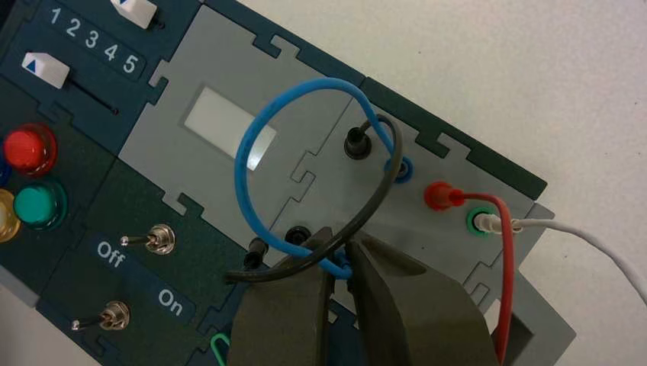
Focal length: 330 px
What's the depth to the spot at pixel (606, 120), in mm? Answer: 222
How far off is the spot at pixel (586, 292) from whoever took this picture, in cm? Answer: 22.4
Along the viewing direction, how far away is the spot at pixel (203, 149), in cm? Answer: 17.8
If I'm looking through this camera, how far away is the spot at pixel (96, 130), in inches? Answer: 7.4
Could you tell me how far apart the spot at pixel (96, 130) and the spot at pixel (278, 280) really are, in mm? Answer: 168
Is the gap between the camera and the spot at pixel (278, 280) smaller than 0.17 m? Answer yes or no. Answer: Yes.
